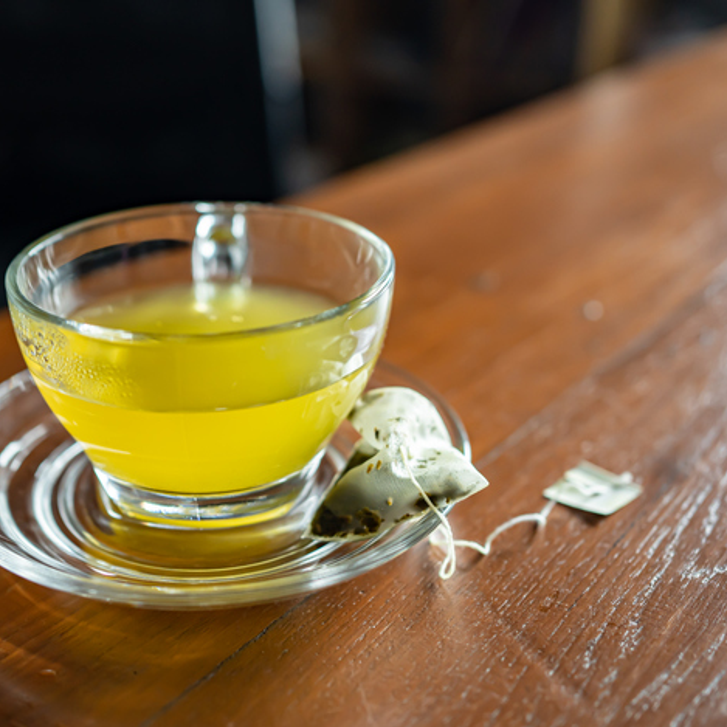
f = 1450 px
Work out how far the clear glass cup at column 208, row 380 is from the camera's viewpoint. Use cm. Answer: 34.7cm
will need to grip the clear glass cup at column 208, row 380, how wide is it
Use cm. Answer: 9.0cm
Can you estimate how wide the used tea bag at column 394, row 468 actually is? Use cm. Answer: 4.1cm
Can you measure the tea bag paper tag at column 594, row 490 to the clear glass cup at column 208, row 380? Use cm. Answer: 11.2cm
